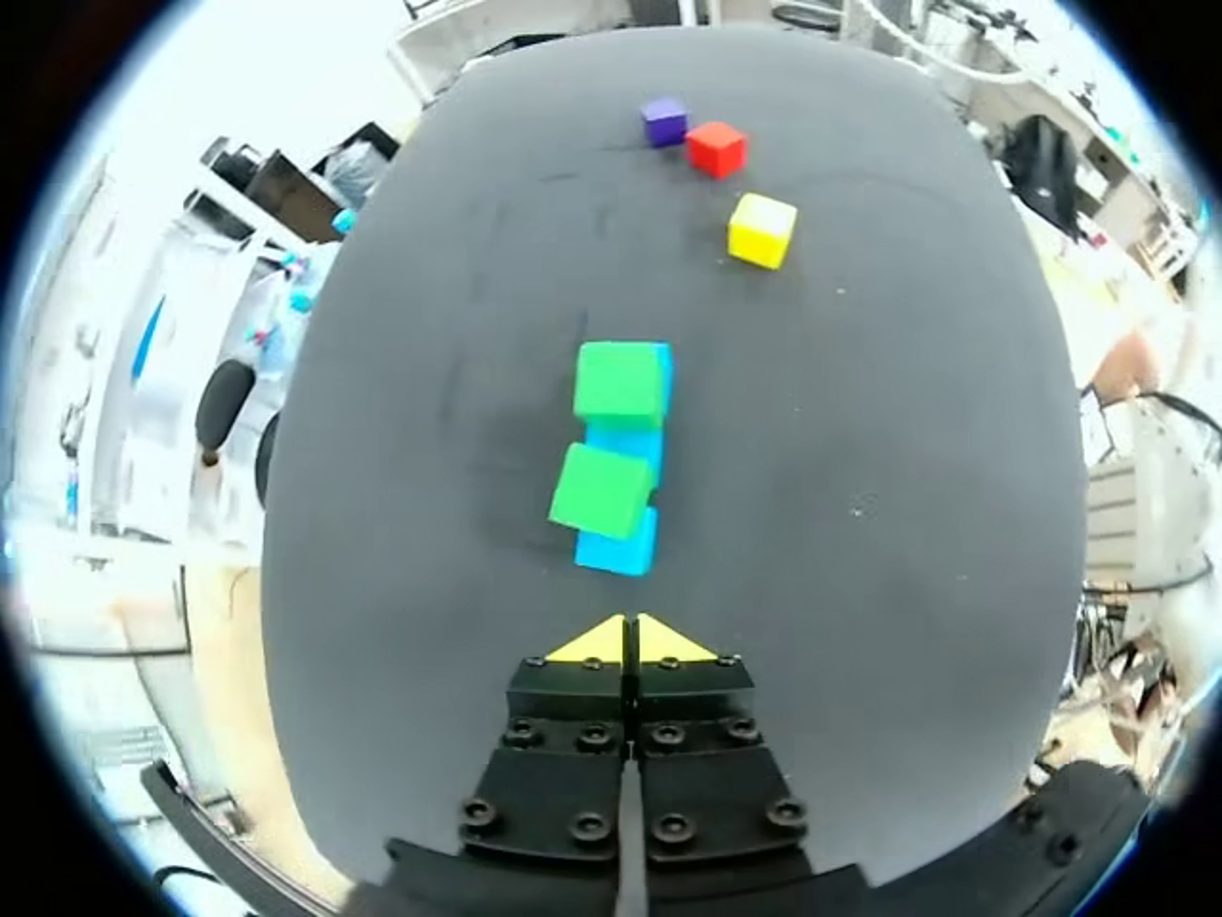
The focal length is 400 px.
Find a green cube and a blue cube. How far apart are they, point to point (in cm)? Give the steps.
Green cube: pixel (600, 497), depth ≈ 14.5 cm
Blue cube: pixel (617, 554), depth ≈ 17.0 cm
Gap across the image ≈ 2.7 cm
Depth gap = 17.0 - 14.5 = 2.5 cm
Straight-line distance = √(gap across the image² + depth gap²) = √(2.7² + 2.5²) = 3.7 cm
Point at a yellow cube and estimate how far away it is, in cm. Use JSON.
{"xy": [760, 224], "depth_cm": 18.4}
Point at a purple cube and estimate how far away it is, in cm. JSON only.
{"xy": [659, 128], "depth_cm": 22.4}
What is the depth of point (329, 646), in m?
0.222
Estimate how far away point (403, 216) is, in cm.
28.1
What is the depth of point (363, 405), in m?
0.246
